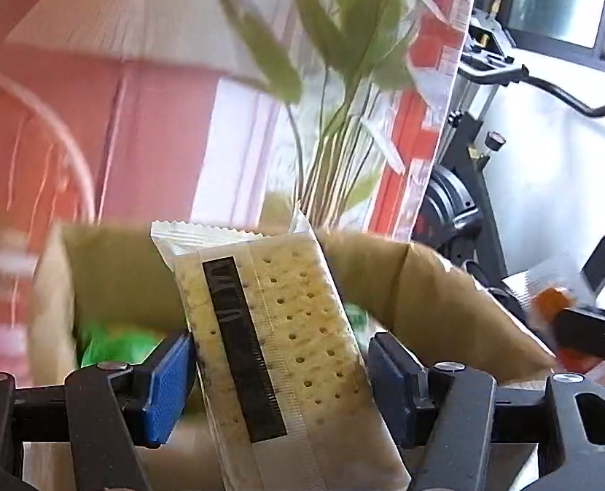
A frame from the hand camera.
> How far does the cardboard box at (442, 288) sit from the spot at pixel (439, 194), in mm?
1134 millimetres
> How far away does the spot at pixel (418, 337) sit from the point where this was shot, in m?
0.420 metres
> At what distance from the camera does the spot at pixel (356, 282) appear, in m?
0.444 metres
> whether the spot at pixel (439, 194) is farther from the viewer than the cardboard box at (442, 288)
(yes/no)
Yes
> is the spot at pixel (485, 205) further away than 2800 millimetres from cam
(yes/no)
No
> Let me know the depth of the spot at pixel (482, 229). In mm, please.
1398 millimetres
